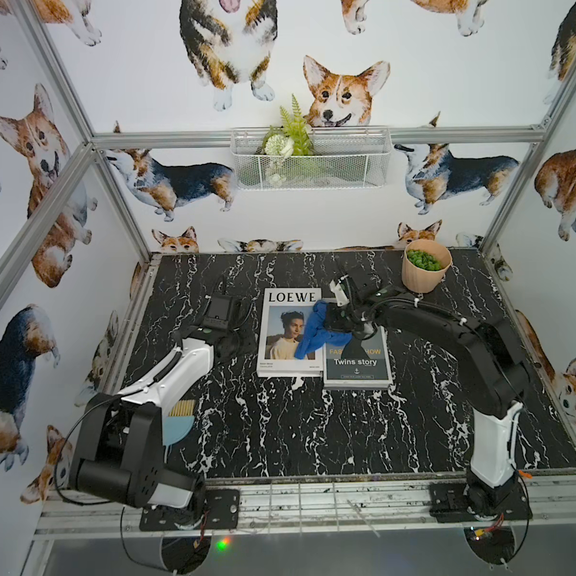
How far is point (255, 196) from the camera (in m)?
1.116
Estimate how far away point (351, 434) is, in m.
0.855
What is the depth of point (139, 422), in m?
0.437
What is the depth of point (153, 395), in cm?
48.0
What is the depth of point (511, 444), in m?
0.594
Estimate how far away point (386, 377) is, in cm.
90.1
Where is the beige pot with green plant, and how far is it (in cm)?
(426, 263), 105.3 cm
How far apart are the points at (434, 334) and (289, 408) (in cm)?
45.1
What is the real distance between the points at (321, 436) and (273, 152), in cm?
68.5
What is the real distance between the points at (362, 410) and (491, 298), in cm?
56.1
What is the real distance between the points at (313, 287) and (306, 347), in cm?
27.2
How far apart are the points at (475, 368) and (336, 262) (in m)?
0.746
